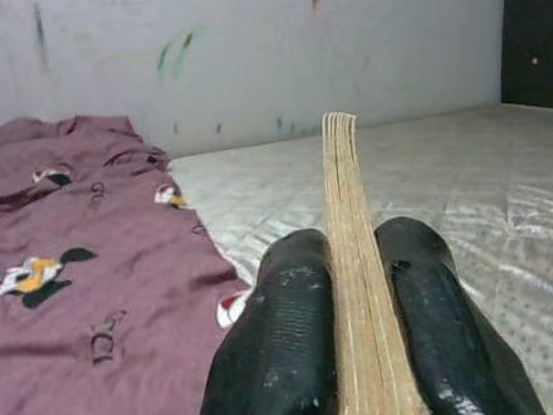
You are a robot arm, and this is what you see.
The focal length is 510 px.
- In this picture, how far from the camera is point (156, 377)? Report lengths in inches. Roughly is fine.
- Around 17 inches.
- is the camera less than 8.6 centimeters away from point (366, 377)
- yes
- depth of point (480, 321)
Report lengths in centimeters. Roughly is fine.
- Close to 7 centimeters.
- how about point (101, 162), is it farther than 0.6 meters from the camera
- yes
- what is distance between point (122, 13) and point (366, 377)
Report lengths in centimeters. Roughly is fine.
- roughly 139 centimeters
